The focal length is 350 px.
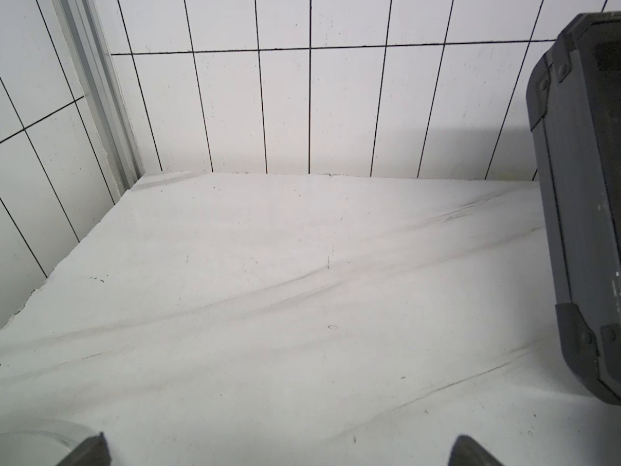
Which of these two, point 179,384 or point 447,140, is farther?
point 447,140

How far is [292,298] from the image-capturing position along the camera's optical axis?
27.4 cm

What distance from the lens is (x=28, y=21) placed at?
314mm

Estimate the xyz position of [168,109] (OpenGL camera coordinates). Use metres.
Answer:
(-0.182, 0.146, -0.425)

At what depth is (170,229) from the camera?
1.115 ft

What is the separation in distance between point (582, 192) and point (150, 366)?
27.5 cm

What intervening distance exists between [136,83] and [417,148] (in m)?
0.35

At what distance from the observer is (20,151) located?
307mm

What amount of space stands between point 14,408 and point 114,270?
0.409 feet

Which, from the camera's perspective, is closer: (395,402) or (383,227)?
(395,402)

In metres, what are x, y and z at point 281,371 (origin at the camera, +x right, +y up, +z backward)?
(-0.020, -0.086, -0.223)

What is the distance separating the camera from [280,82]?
404mm

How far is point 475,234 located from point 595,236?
0.500 ft

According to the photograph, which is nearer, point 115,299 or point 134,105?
point 115,299

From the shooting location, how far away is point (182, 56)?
394mm

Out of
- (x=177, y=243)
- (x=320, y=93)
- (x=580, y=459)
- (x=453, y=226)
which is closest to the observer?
(x=580, y=459)

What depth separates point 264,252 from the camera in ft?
1.03

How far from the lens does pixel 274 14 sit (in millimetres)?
371

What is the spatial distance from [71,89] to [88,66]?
35 mm

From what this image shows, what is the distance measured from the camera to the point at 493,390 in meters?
0.23

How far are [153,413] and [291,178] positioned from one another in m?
0.29

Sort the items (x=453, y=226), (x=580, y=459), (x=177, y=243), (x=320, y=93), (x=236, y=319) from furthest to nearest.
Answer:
(x=320, y=93)
(x=453, y=226)
(x=177, y=243)
(x=236, y=319)
(x=580, y=459)

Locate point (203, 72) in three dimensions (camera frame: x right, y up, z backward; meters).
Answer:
(-0.127, 0.176, -0.402)
